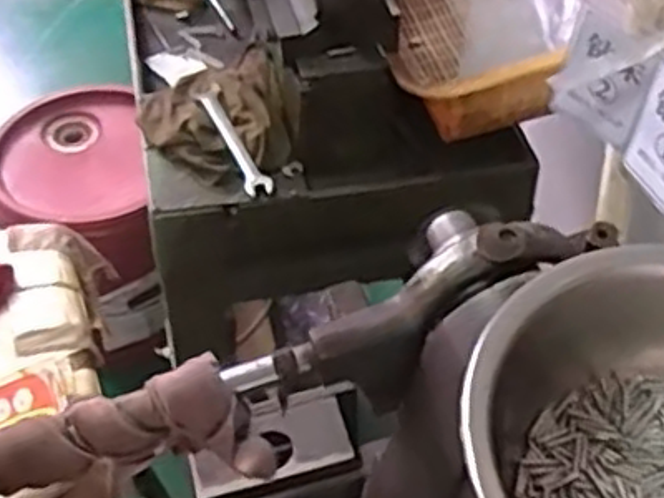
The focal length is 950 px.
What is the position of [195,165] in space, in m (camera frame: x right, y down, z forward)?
(-0.124, -0.078, 0.875)

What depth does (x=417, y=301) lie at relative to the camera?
0.495 metres

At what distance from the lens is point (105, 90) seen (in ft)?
4.950

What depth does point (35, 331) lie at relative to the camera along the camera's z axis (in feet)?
2.604

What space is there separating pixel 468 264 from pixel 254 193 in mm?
410

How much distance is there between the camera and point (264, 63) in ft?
3.140

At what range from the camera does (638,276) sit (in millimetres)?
393

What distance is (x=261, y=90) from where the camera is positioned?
0.927 m

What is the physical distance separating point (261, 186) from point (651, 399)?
509 millimetres

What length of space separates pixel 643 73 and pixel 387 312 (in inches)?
9.59

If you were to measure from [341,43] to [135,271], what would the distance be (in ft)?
2.207

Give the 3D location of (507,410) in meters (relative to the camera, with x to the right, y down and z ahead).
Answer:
(0.074, 0.068, 0.403)

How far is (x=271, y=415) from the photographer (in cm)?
70.8

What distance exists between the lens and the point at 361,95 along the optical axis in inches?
33.90

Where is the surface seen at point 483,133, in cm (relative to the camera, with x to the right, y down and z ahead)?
(15.3, -11.6, 93.8)

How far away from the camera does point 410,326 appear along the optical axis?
496mm
